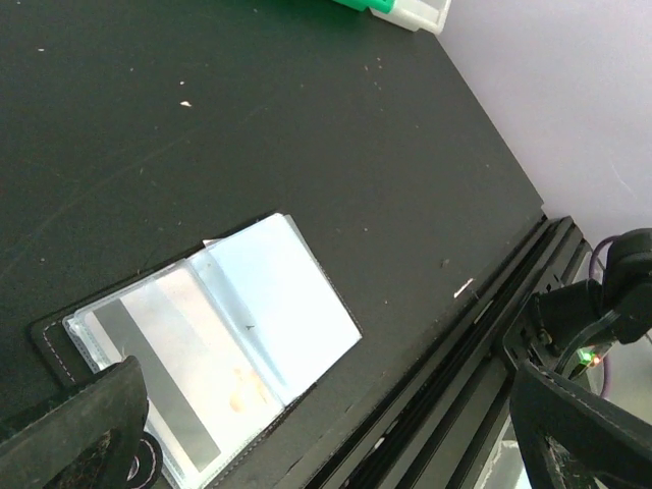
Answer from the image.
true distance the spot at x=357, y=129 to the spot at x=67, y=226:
10.2 inches
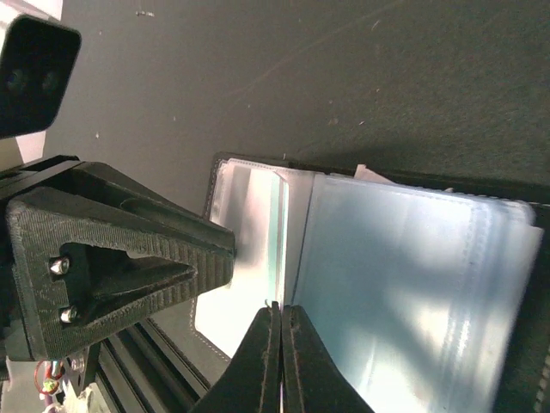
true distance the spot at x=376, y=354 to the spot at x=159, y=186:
7.2 inches
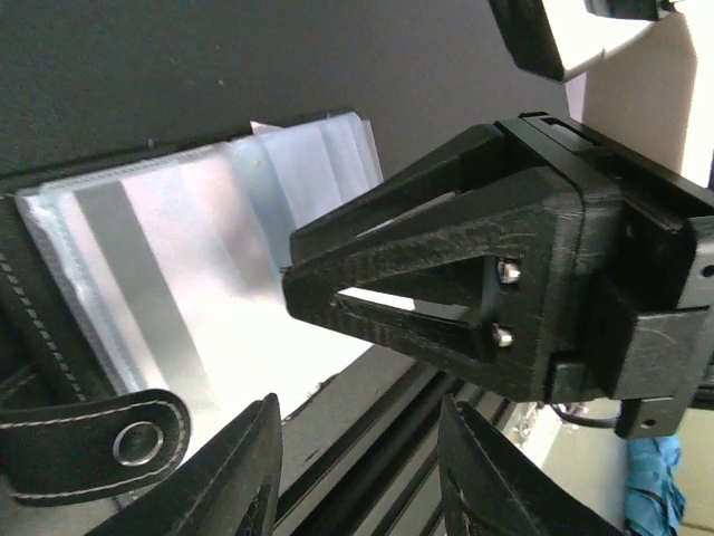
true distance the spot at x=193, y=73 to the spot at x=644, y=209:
5.4 inches
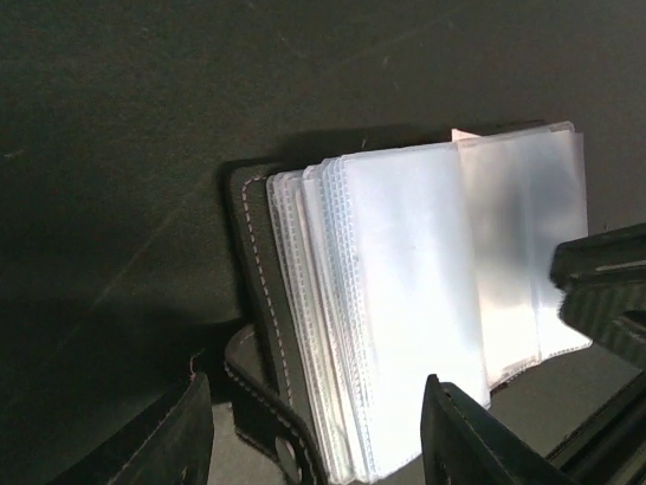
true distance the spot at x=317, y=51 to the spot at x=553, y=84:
5.3 inches
